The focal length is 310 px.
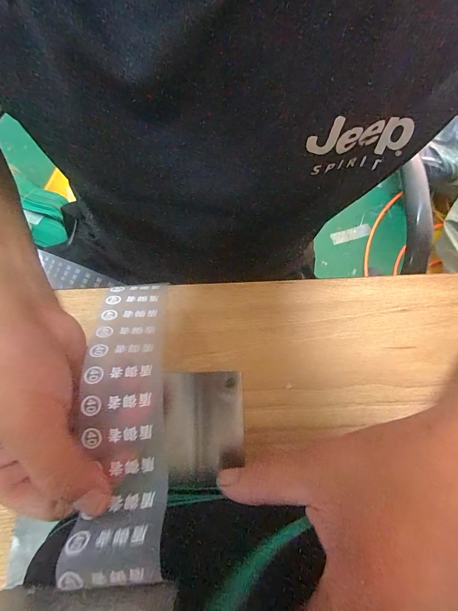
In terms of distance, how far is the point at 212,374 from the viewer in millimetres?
221

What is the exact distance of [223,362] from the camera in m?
0.224

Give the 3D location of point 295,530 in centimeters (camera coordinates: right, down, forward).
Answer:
(2.8, 9.5, 13.0)

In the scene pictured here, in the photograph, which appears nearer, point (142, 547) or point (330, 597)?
point (330, 597)

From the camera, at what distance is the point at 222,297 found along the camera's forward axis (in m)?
0.239

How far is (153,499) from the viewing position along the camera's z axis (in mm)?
154

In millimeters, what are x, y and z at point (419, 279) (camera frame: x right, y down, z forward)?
(151, -21, 244)

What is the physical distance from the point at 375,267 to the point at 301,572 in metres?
1.110

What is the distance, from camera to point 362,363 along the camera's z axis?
0.224m

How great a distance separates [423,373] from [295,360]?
0.301 ft

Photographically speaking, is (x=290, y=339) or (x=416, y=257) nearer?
(x=290, y=339)

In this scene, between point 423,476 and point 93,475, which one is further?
point 93,475

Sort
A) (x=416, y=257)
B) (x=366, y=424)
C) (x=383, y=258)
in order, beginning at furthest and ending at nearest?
(x=383, y=258), (x=416, y=257), (x=366, y=424)

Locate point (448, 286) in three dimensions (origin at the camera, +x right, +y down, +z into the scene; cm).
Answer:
(17.2, -1.5, 24.2)

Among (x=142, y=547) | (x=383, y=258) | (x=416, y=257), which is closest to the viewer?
(x=142, y=547)

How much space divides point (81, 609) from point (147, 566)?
1.30 inches

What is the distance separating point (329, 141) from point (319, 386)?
15.8 cm

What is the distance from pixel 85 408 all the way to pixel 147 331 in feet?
0.185

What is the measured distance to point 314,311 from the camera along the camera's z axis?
0.774 feet

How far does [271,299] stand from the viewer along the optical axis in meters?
0.240

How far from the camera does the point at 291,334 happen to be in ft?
0.753

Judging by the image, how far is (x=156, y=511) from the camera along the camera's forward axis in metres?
0.148

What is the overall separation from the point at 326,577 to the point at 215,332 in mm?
148
